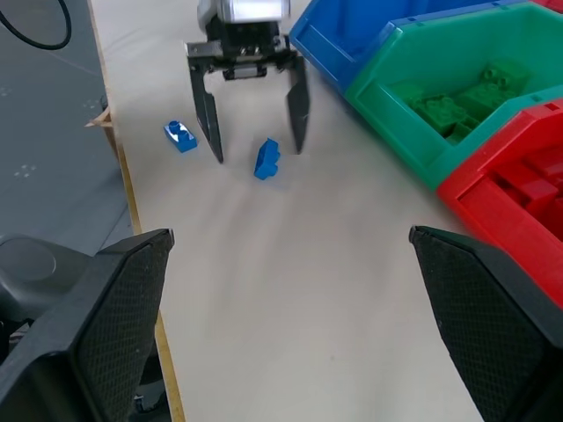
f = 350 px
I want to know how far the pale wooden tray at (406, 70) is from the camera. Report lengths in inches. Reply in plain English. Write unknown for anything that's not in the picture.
unknown
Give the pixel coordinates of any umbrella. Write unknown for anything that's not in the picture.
unknown
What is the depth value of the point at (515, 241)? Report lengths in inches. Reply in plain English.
The depth of the point at (515, 241) is 7.5 inches.
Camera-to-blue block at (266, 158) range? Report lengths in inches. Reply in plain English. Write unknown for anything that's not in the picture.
The distance between the lens and the blue block at (266, 158) is 10.4 inches.
